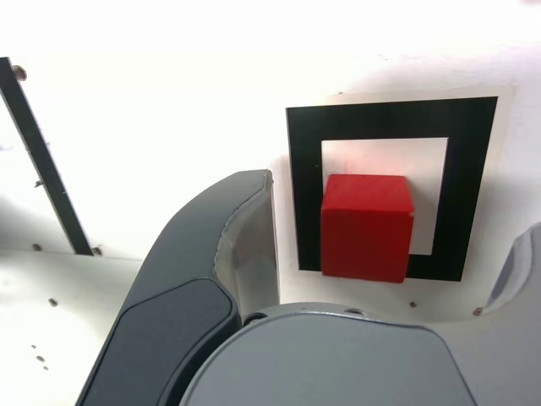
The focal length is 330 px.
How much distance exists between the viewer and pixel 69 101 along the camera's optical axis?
8.05 inches

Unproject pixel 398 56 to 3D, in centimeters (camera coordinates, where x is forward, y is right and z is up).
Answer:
(14.9, 5.9, 6.7)

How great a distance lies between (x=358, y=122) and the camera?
167 millimetres

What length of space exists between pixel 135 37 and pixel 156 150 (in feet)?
0.209

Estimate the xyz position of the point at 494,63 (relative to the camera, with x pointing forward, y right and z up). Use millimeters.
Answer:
(141, 98, 60)

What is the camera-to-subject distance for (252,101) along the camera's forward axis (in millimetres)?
175

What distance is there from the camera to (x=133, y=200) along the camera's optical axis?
0.750 ft

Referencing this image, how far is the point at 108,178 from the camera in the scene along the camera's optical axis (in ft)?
0.739

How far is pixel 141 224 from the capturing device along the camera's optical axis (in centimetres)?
23.7

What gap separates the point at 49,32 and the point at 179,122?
89mm

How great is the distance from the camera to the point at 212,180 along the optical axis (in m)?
0.205

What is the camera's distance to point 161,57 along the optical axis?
0.581 ft

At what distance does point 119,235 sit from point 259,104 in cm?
15.1

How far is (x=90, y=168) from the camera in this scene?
0.741ft

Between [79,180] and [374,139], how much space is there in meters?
0.199

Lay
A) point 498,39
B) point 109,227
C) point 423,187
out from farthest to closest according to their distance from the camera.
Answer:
point 109,227 → point 423,187 → point 498,39

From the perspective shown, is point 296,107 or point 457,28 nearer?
point 457,28

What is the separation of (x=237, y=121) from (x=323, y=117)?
0.047 metres

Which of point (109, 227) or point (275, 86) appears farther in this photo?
point (109, 227)

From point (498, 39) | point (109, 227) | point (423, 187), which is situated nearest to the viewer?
point (498, 39)

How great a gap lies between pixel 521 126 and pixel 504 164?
0.019 metres

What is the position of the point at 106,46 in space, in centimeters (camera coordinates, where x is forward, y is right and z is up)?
(18.2, -9.0, 8.7)

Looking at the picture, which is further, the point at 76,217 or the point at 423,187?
the point at 76,217
